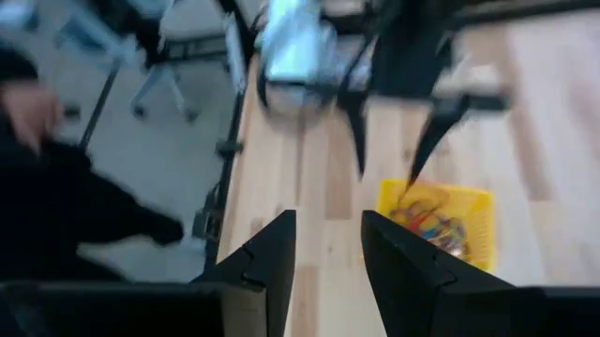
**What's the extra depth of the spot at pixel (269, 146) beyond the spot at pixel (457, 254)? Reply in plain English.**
Relative to the spot at pixel (457, 254), the spot at pixel (269, 146) is further back by 15.5 cm.

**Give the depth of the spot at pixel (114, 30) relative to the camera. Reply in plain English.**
The spot at pixel (114, 30) is at a depth of 67.3 cm.

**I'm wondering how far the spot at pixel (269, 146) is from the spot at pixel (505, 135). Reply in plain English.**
The spot at pixel (505, 135) and the spot at pixel (269, 146) sit about 41.4 cm from each other.

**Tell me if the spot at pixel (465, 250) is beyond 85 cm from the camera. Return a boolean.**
false

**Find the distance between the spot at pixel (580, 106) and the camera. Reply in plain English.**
The spot at pixel (580, 106) sits 49.6 cm from the camera.

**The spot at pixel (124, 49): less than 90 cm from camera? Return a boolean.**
false

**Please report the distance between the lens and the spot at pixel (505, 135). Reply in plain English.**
Judging by eye, the spot at pixel (505, 135) is 50.4 cm from the camera.

